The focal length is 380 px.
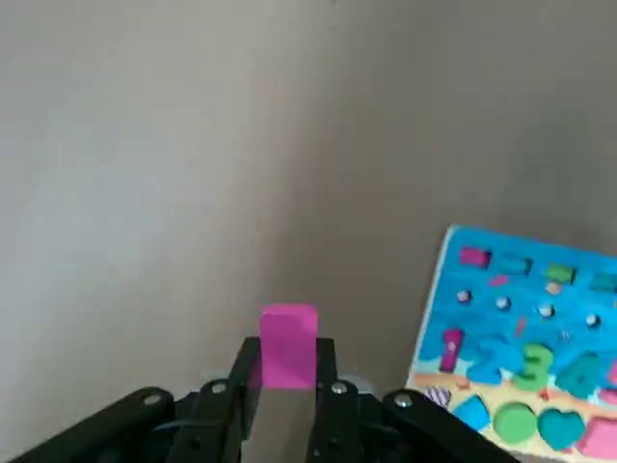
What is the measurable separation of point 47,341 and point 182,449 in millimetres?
289

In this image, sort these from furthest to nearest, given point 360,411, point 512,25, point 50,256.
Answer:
point 50,256
point 512,25
point 360,411

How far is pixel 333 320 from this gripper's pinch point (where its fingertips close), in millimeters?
146

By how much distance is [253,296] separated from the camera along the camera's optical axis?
0.294 m

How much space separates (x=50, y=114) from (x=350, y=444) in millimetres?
305

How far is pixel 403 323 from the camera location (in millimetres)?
300

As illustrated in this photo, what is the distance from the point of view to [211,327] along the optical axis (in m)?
0.297

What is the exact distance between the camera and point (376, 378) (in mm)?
308

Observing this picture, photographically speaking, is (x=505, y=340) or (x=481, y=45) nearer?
(x=481, y=45)

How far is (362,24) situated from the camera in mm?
263

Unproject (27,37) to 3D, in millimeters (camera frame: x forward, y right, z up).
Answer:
(261, -198, 140)

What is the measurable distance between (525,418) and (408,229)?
190 mm

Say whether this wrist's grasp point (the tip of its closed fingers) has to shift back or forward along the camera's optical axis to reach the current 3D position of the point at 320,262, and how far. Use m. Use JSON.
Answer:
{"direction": "forward", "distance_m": 0.135}

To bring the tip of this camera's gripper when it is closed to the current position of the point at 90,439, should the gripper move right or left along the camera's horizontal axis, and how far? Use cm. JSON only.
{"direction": "left", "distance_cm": 4.3}

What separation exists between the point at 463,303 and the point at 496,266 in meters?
0.038

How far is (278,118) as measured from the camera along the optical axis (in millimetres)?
272

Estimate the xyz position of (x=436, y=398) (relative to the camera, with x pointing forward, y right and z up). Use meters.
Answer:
(0.308, 0.105, -0.134)

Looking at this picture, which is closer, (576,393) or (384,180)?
(384,180)

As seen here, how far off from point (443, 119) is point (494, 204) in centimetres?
7.6

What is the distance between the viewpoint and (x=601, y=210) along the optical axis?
0.289 metres

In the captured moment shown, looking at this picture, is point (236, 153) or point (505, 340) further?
point (505, 340)

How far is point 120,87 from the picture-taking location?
26.7cm

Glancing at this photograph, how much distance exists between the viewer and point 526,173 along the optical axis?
0.282 m

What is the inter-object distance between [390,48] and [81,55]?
22.0cm

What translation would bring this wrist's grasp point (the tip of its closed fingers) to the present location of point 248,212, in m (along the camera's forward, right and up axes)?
(0.127, -0.039, 0.069)

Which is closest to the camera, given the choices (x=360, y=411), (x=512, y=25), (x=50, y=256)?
(x=360, y=411)

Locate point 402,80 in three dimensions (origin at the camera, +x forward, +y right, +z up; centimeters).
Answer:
(26.9, 6.7, 11.3)
